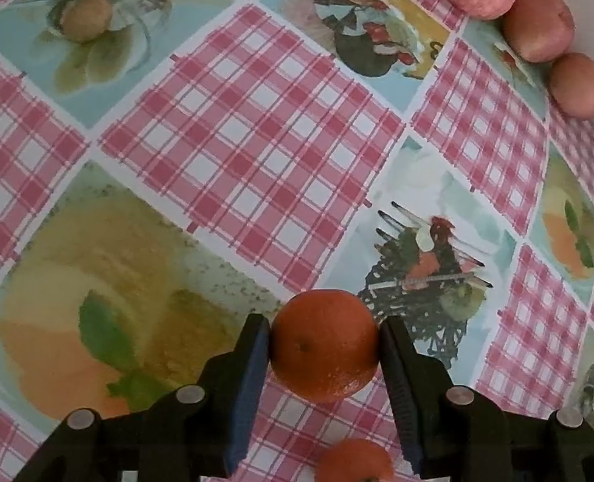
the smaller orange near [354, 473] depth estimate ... 14 centimetres.
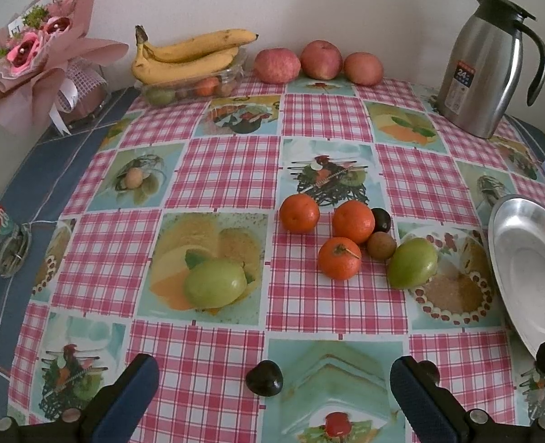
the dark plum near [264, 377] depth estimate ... 17 centimetres.
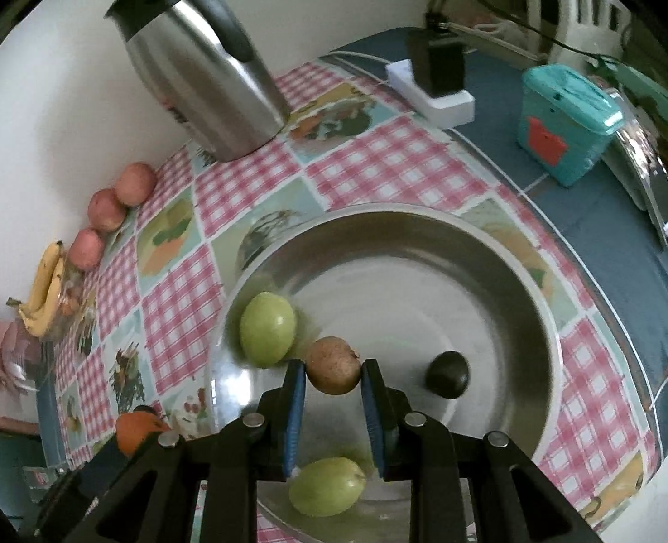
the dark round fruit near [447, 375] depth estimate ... 14 centimetres.
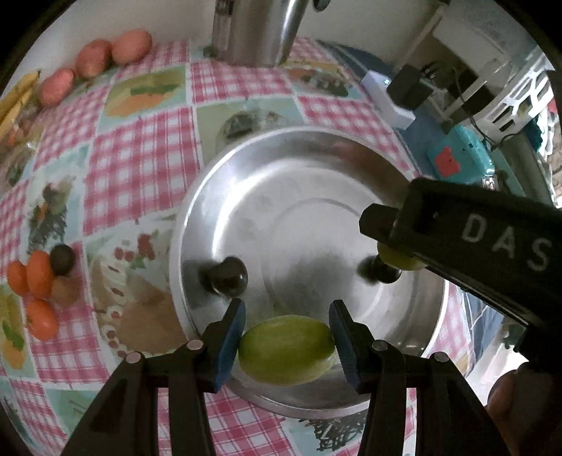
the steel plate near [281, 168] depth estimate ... 18 centimetres.
